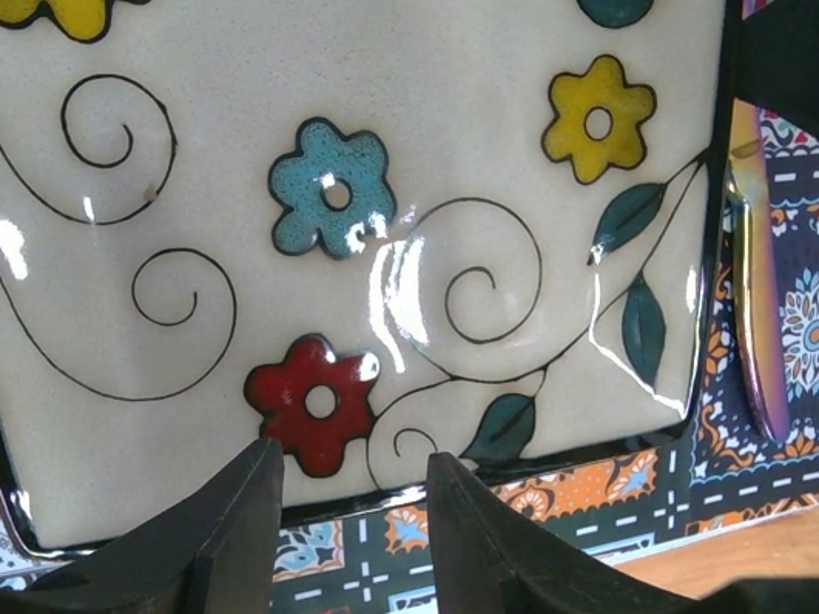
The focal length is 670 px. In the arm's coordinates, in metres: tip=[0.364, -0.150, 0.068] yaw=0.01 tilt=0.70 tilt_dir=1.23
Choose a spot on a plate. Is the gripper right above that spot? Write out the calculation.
Plate: pixel (326, 224)
Spot straight below the gripper: (312, 409)
Offset right in the image ≈ 0.004 m
Offset up in the image ≈ 0.051 m
Image right, in the arm's axes = (cos(yaw), sin(yaw)) = (cos(0.01), sin(0.01)) = (1.000, 0.010)
Image up, in the arm's axes = (-sin(yaw), cos(yaw)) = (-0.010, 1.000)
Move = offset right × image right + offset up × image up = 0.004 × (1.000, 0.010) + 0.051 × (-0.010, 1.000) = (0.003, 0.051) m
Goal = tip + move = (0.364, -0.150) + (0.003, 0.051) = (0.367, -0.099) m
Length of the move = √(0.003² + 0.051²) = 0.051 m
Lined up (within 0.02 m)? 0.051 ≥ 0.02, so no
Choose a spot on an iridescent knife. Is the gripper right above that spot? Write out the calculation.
Iridescent knife: pixel (748, 181)
Spot straight below the gripper: (312, 409)
Offset right in the image ≈ 0.148 m
Offset up in the image ≈ 0.068 m
Image right, in the arm's axes = (cos(yaw), sin(yaw)) = (cos(0.01), sin(0.01)) = (1.000, 0.010)
Image up, in the arm's axes = (-sin(yaw), cos(yaw)) = (-0.010, 1.000)
Move = offset right × image right + offset up × image up = 0.148 × (1.000, 0.010) + 0.068 × (-0.010, 1.000) = (0.147, 0.069) m
Goal = tip + move = (0.364, -0.150) + (0.147, 0.069) = (0.511, -0.081) m
Length of the move = √(0.147² + 0.069²) = 0.162 m
Lined up (within 0.02 m)? 0.162 ≥ 0.02, so no
